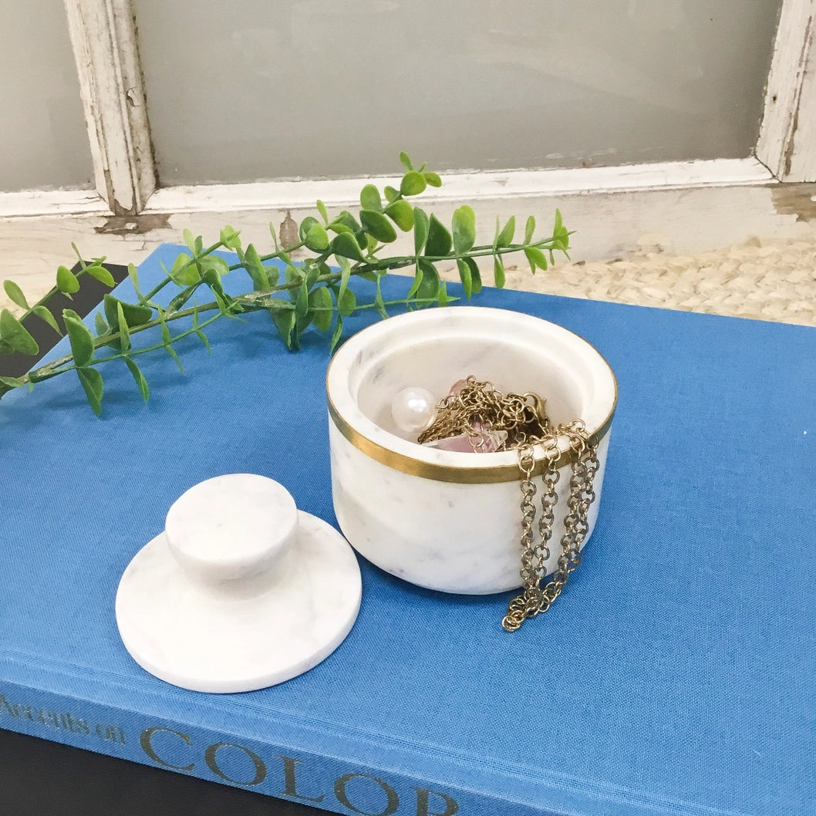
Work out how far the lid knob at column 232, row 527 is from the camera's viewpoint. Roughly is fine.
Somewhere near 44 centimetres.
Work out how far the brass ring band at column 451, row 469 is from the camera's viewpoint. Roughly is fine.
Somewhere near 43 centimetres.
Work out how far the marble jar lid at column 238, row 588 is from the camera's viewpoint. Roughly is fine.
Somewhere near 45 centimetres.
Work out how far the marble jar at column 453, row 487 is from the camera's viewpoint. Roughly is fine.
Somewhere near 44 centimetres.
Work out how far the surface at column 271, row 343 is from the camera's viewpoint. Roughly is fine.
Somewhere near 64 centimetres.
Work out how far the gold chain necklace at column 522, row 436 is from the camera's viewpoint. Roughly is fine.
Somewhere near 50 centimetres.
